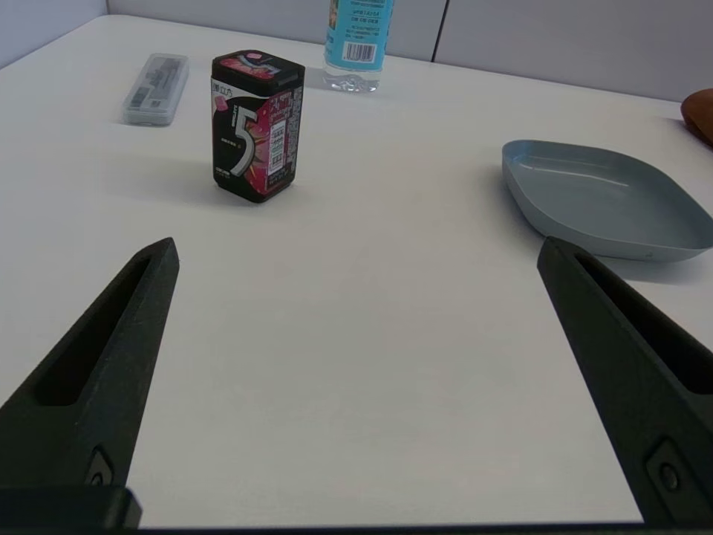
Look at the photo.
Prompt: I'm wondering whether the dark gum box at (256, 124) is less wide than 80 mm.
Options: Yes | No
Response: Yes

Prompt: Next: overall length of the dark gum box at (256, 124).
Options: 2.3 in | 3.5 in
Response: 3.5 in

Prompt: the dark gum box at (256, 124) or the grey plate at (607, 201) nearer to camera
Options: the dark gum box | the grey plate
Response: the dark gum box

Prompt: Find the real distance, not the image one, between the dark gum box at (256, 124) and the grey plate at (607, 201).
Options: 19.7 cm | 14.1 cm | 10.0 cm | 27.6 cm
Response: 27.6 cm

